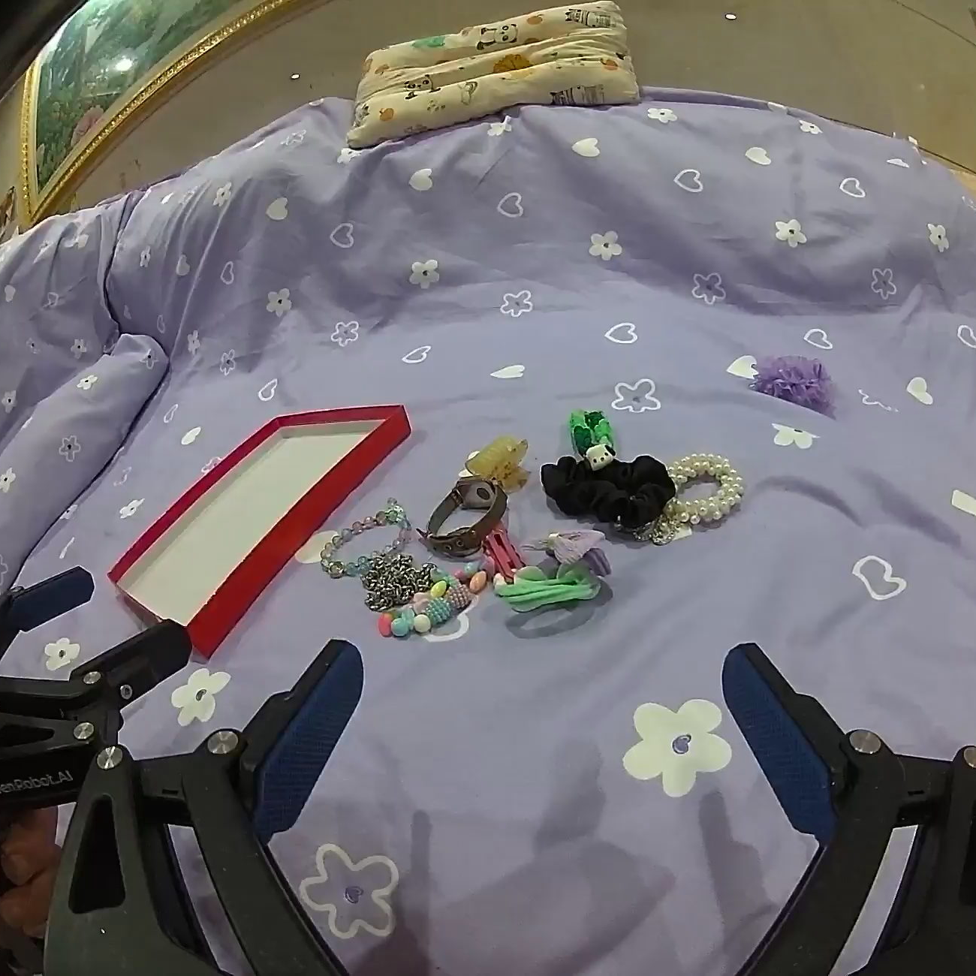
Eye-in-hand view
**Question:** To move the view from the black scrunchie at x=608, y=484 over to the purple scrunchie at x=791, y=379, should the frame pan left or right? Format: JSON
**Answer:** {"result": "right"}

**Question:** Numbering them 1 and 2 from the right in this photo, which gets number 1, the empty red box lid or the purple scrunchie at x=791, y=379? Format: JSON
**Answer:** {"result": "the purple scrunchie"}

**Question:** If the empty red box lid were shoved straight away from the black scrunchie at x=608, y=484, which way would it slide in the camera's view, left or right? Format: JSON
**Answer:** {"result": "left"}

